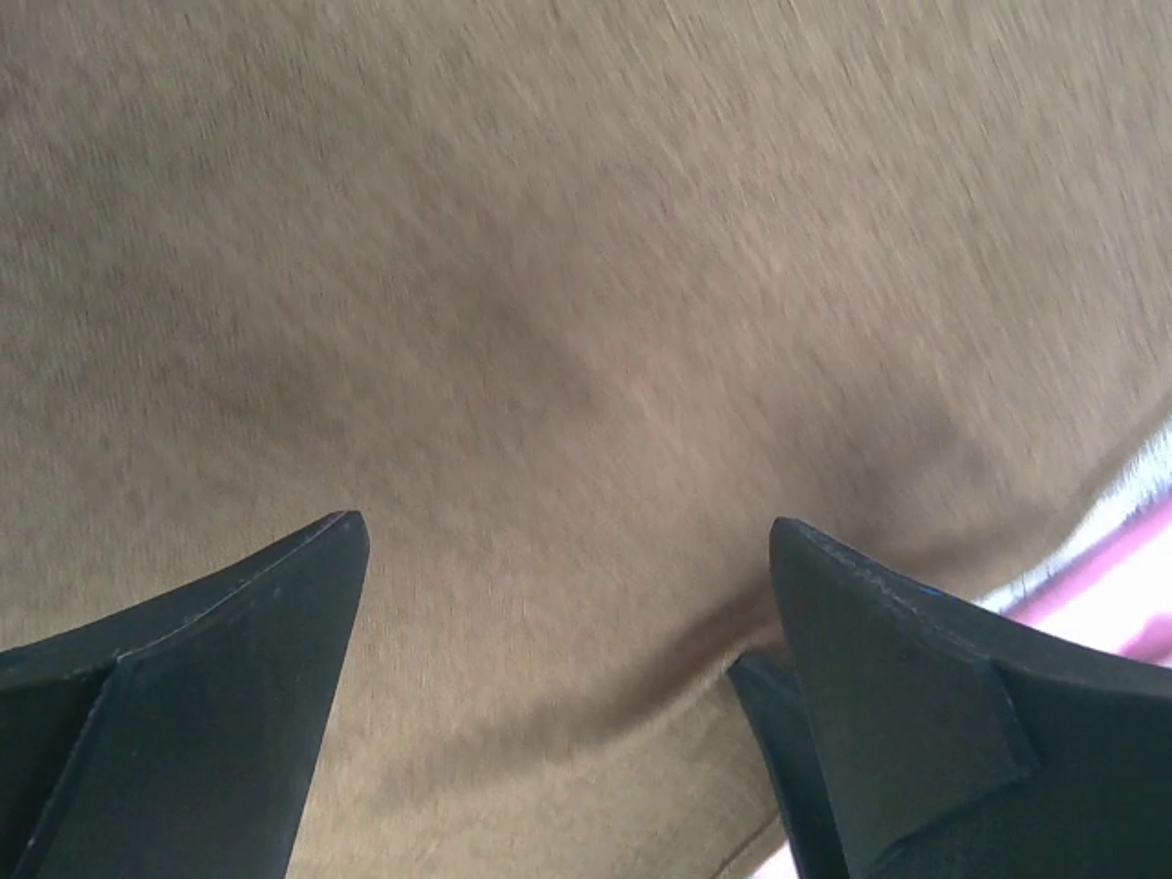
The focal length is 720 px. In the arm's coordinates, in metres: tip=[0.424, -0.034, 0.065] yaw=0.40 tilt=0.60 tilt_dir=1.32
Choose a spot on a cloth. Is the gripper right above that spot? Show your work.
Cloth: pixel (575, 288)
Where the gripper would land: (503, 455)
Offset right in the image ≈ 0.019 m
Offset up in the image ≈ 0.042 m
Image right, in the arm's axes = (cos(yaw), sin(yaw)) = (cos(0.40), sin(0.40)) = (0.921, 0.389)
Image up, in the arm's axes = (-sin(yaw), cos(yaw)) = (-0.389, 0.921)
Move = offset right · image right + offset up · image up = 0.019 · (0.921, 0.389) + 0.042 · (-0.389, 0.921) = (0.001, 0.046) m
Target = tip + move = (0.424, -0.034) + (0.001, 0.046) = (0.425, 0.012) m
Distance to move = √(0.001² + 0.046²) = 0.046 m
Lined up (within 0.02 m)? 0.046 ≥ 0.02, so no
